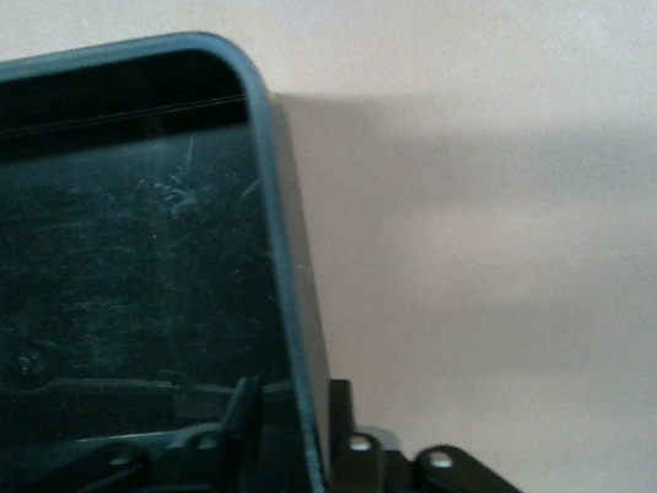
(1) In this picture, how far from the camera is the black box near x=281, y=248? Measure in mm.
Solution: 110 millimetres.
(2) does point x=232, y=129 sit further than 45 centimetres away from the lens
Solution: No.
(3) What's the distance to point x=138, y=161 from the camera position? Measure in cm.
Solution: 20.4 centimetres.
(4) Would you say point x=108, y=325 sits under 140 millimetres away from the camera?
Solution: No.
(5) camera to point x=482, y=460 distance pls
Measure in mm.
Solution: 238 millimetres.
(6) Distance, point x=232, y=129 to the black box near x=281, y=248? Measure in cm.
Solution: 10.5 centimetres.
